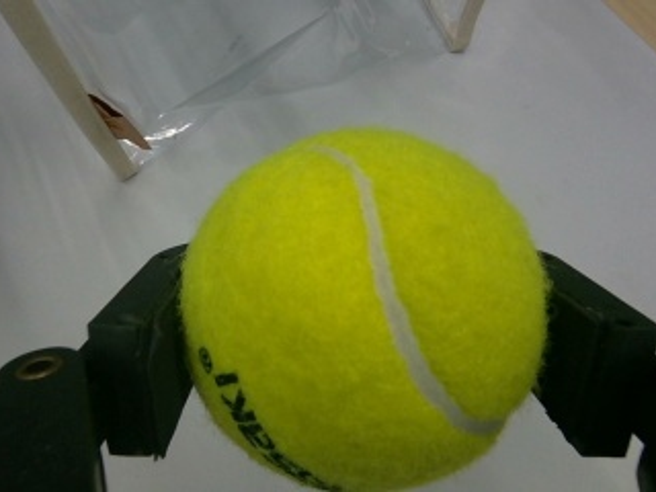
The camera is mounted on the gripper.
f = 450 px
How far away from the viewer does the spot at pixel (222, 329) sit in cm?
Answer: 6.4cm.
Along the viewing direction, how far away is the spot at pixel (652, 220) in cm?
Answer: 24.6cm.
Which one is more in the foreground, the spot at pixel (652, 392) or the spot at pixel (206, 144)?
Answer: The spot at pixel (652, 392).
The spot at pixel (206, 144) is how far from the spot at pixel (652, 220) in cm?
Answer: 24.6cm.
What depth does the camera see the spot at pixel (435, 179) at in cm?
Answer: 6.6cm.
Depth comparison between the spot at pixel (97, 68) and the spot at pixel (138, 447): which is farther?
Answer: The spot at pixel (97, 68).
